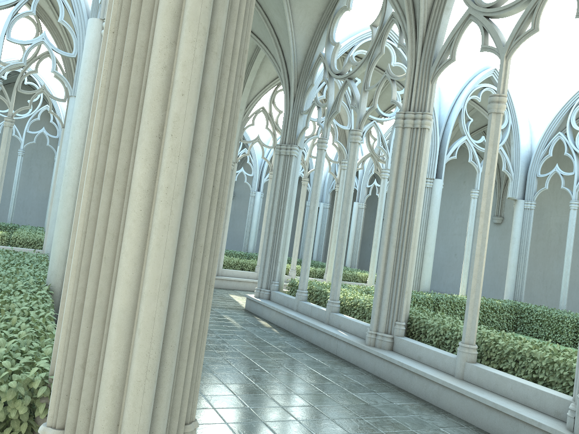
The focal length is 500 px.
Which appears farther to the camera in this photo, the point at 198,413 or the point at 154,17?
the point at 198,413

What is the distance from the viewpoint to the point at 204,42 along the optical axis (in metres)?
2.31

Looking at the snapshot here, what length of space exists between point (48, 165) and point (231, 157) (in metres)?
25.8

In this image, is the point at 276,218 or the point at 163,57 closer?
the point at 163,57

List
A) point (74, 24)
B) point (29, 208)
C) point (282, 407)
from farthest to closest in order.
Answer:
point (29, 208)
point (74, 24)
point (282, 407)

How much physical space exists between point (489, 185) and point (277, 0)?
278 inches

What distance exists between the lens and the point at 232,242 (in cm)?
2985

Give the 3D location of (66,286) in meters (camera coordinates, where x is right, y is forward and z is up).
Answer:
(-1.20, 2.71, -0.37)

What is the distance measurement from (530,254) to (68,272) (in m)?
20.7

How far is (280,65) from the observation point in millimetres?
12107

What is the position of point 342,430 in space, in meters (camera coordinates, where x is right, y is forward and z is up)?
(0.53, 4.99, -2.13)

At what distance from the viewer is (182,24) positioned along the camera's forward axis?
231cm

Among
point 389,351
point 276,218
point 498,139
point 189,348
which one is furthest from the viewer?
point 276,218

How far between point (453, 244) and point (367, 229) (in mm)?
7233

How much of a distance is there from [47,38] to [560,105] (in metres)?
15.7

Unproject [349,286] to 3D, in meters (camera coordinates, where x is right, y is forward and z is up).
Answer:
(1.42, 11.81, -1.63)

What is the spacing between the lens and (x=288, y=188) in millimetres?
11903

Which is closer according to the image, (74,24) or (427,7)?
(427,7)

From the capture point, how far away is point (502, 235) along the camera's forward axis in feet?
70.8

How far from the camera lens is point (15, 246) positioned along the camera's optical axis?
46.2ft

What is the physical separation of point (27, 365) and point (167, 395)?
1.21 metres

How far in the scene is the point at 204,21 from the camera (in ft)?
7.55

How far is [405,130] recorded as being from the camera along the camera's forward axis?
7.91m
